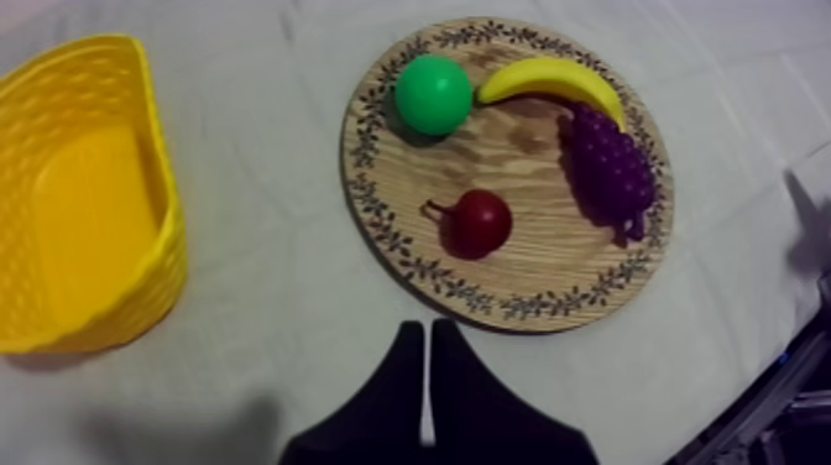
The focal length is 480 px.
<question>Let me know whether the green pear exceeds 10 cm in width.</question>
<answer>No.</answer>
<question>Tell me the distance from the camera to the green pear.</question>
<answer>37.2 cm.</answer>
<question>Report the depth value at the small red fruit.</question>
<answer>35.6 cm.</answer>
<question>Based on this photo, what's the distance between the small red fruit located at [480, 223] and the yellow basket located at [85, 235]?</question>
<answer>33.7 cm.</answer>
